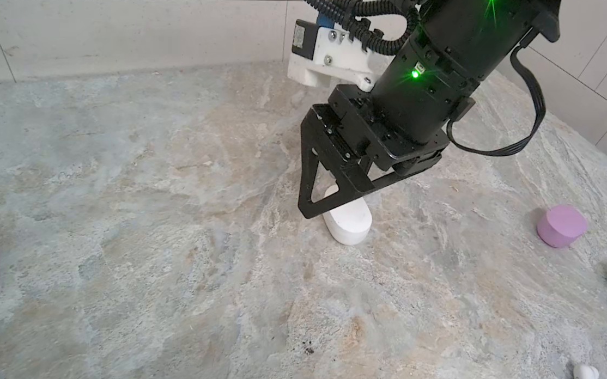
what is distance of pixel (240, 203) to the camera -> 13.7 in, roughly.
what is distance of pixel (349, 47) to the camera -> 10.4 in, roughly.
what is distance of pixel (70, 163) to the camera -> 14.0 in, roughly.
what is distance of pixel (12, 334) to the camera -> 10.2 in, roughly.
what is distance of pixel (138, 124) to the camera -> 15.7 in, roughly.
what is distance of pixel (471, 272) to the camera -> 13.0 in, roughly.
